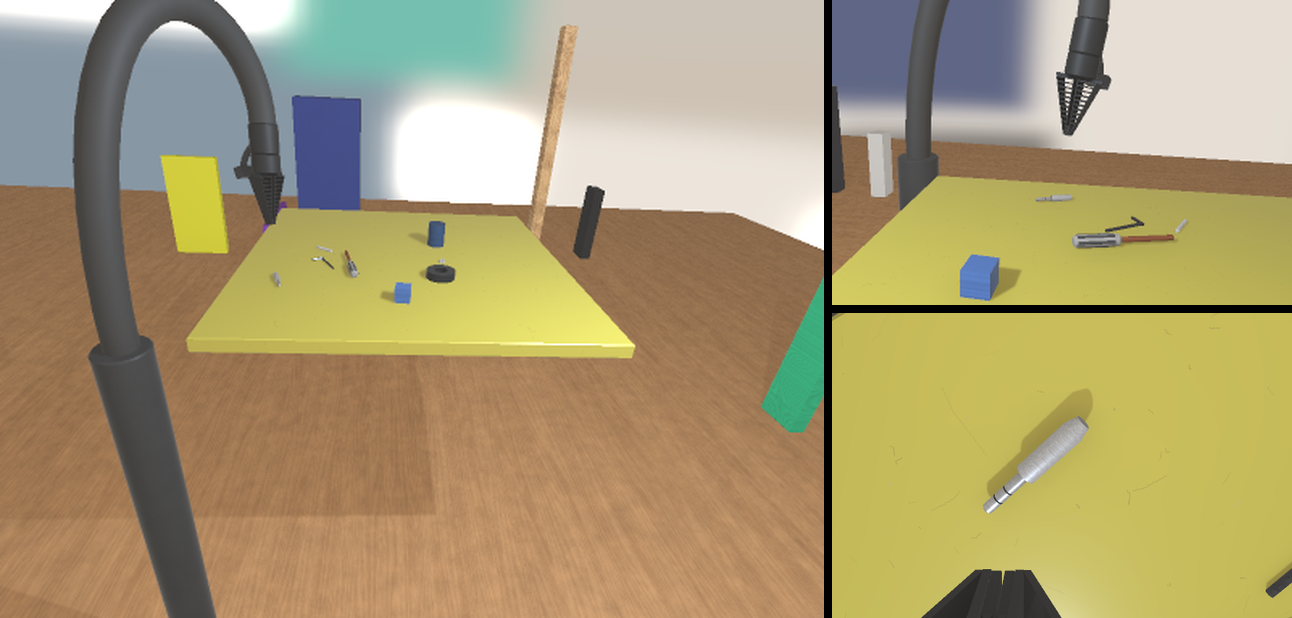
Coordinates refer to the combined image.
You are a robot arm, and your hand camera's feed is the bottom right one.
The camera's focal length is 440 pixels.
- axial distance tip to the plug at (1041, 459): 11 centimeters
